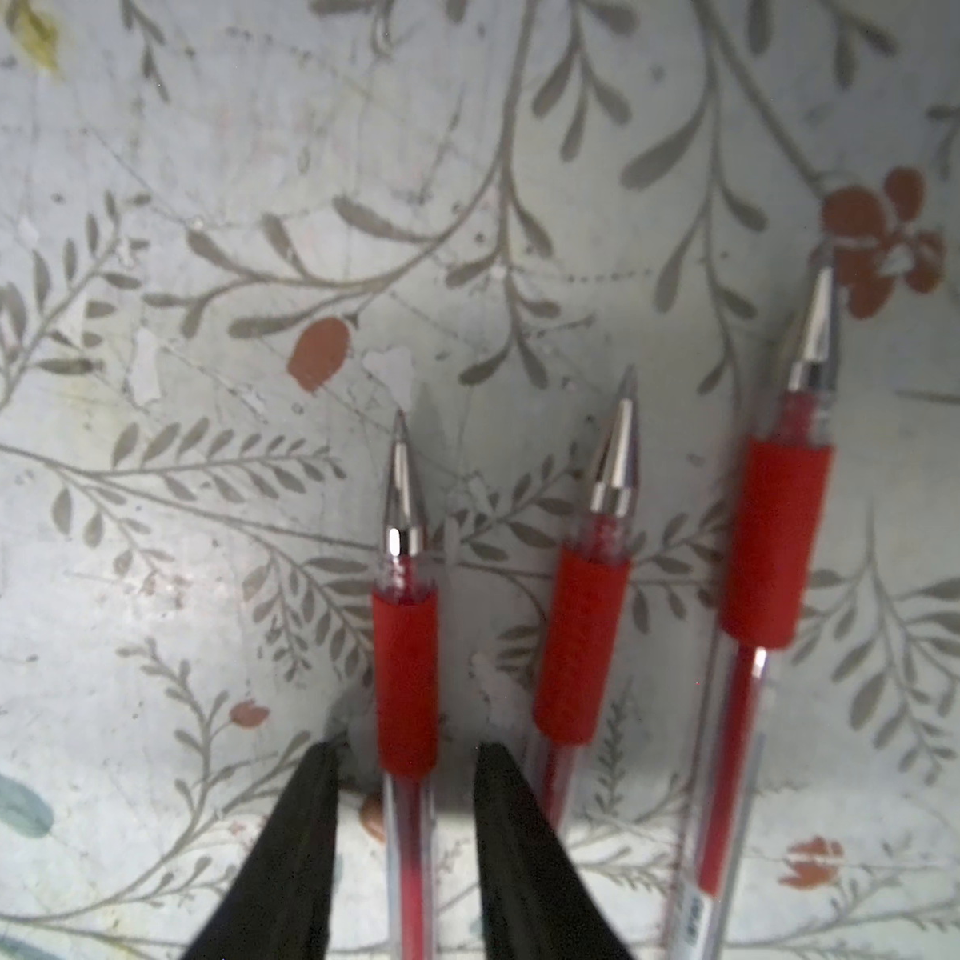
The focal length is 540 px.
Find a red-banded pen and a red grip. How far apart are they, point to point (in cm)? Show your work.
Red-banded pen: at (594, 554), depth ≈ 8.1 cm
Red grip: at (786, 471), depth ≈ 7.6 cm
Difference across the image ≈ 2.8 cm
Depth difference = 8.1 − 7.6 = 0.5 cm
Distance = √(difference across the image² + depth difference²) = √(2.8² + 0.5²) = 2.8 cm
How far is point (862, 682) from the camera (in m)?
0.09
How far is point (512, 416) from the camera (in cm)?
8.2
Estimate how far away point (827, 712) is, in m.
0.10
